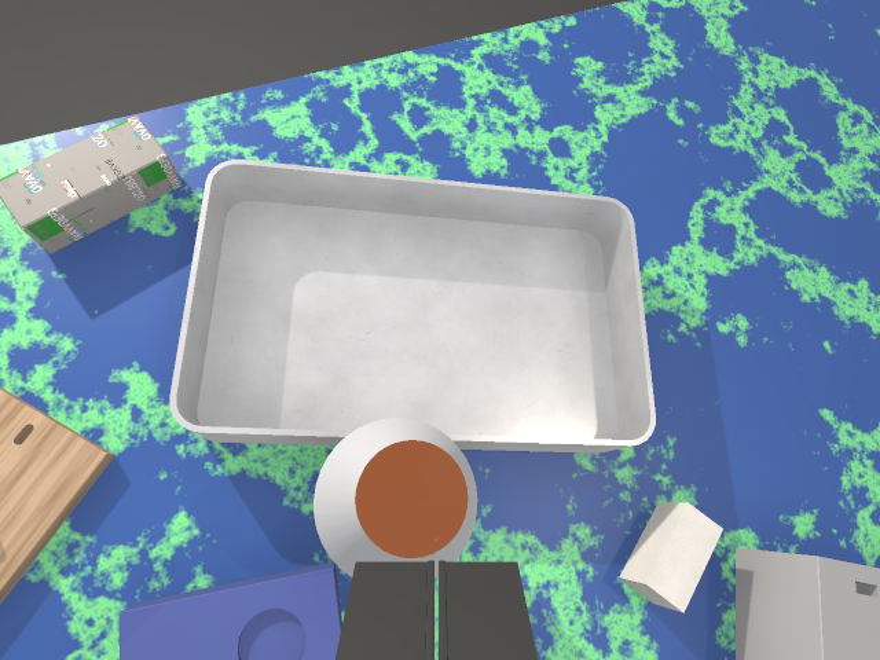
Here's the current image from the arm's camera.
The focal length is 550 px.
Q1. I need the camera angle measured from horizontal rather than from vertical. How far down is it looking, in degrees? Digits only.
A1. 70

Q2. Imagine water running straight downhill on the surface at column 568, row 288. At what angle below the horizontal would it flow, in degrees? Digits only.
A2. 0

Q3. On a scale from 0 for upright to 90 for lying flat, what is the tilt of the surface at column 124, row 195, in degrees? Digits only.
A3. 0

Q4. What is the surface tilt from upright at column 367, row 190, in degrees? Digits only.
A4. 0

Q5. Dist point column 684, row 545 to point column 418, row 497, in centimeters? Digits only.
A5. 19.9

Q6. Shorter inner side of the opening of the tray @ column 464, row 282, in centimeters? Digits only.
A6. 14.0

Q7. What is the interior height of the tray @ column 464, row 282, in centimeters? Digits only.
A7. 3.7

